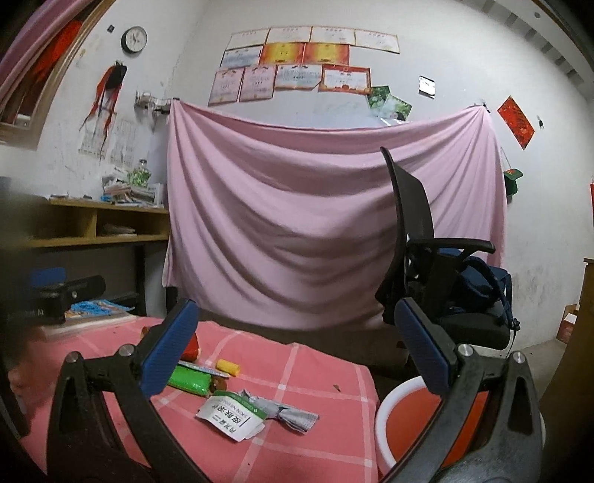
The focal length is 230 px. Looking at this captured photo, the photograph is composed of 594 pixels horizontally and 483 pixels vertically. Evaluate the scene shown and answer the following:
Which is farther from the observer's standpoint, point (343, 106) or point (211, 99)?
point (211, 99)

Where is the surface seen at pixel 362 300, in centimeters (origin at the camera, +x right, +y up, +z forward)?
(31.4, -28.3, 96.2)

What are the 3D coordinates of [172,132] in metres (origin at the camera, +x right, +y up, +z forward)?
(-0.667, 0.587, 1.052)

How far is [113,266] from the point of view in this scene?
3.390 ft

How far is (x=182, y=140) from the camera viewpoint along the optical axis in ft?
3.460

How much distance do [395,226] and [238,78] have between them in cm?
120.9

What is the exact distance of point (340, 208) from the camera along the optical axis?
988 mm

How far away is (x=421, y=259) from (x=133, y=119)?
5.287 ft

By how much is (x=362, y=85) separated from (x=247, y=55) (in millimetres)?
762

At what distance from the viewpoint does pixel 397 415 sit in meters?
0.218

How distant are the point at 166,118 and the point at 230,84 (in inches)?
18.85

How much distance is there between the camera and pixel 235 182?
1.035 m

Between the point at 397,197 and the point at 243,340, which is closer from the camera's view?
the point at 243,340

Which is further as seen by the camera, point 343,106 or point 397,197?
point 343,106

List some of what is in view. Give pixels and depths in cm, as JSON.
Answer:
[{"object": "crumpled silver wrapper", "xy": [293, 410], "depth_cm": 18.4}]

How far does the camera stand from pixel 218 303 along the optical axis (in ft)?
3.341

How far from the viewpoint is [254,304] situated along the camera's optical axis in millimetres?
1017

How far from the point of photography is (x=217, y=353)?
0.286 meters
